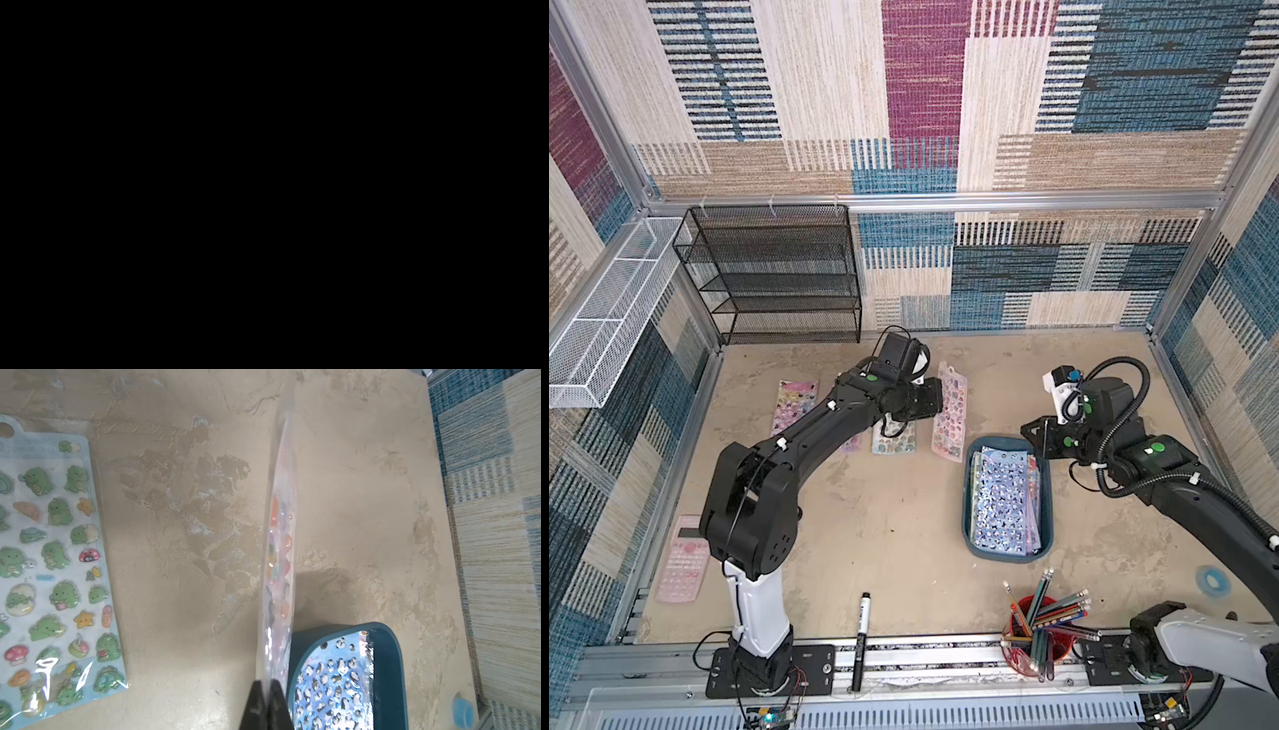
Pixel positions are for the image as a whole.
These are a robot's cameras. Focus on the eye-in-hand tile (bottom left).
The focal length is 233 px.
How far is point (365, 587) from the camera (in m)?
0.342
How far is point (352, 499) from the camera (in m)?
0.340
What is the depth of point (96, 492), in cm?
18.6
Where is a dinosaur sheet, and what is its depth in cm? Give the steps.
Position in the image: (26, 571)
Edge pixels: (36, 432), (36, 721)
Size in the image = 721 − 432 = 289 px
Real size ≈ 19.2 cm
Depth = focal length × real size / size in the image = 233 × 19.2 / 289 = 15.5 cm
